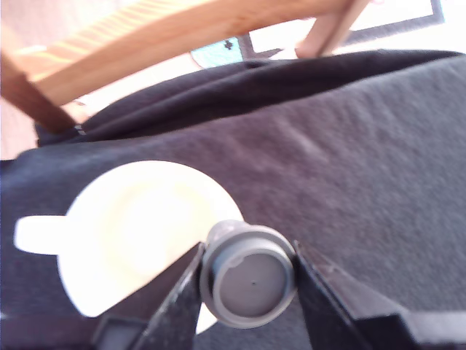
Could you tell me the width of the small grey round coffee capsule? No need to be exact.
The small grey round coffee capsule measures 3 centimeters across.
How far from the camera would you say the small grey round coffee capsule is? No need to be exact.
The small grey round coffee capsule appears at a camera distance of 11 centimeters.
